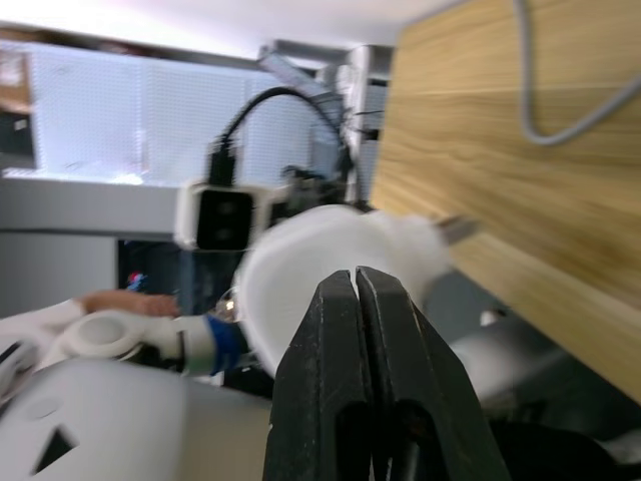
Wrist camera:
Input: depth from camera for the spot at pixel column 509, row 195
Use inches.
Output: About 14.4 in.
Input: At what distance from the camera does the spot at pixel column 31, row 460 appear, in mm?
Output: The depth is 205 mm.
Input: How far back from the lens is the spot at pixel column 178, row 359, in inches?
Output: I'd say 14.6 in.
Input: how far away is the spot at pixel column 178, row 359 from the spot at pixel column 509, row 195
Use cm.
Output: Around 35.0 cm.
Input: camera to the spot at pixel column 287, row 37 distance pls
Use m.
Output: 0.866 m or so.
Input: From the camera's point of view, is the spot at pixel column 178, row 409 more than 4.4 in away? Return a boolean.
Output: True
